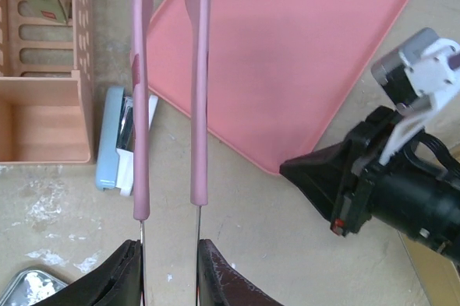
If the blue stapler gets towed away from the middle of the image, which side goes first, right or left? Return JSON.
Answer: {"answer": "left"}
Which way should a virtual pan shift the view, right or left, so that the blue stapler drifts toward the edge? Return JSON.
Answer: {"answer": "right"}
